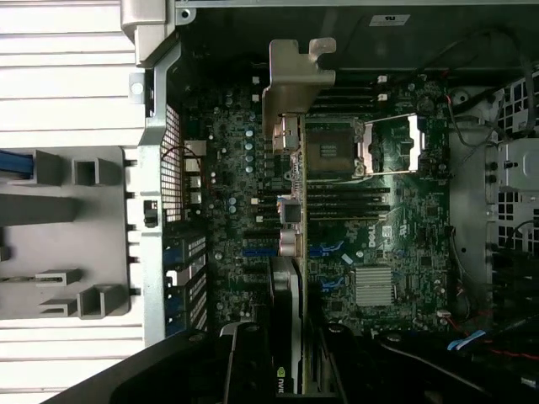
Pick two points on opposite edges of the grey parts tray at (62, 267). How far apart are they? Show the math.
Real span ≈ 20.1 cm
Edge pixels: (64, 147), (64, 316)
Apparent span = 316 − 147 = 169 px
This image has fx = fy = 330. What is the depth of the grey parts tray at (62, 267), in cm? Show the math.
Distance = focal length × real span / apparent span = 330 × 20.1 / 169 = 39.2 cm
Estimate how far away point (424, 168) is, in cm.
38.5
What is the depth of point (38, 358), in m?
0.409
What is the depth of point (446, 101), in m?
0.381
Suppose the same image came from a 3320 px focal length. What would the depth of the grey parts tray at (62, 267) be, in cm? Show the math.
Distance = focal length × real span / apparent span = 3320 × 20.1 / 169 = 394.9 cm
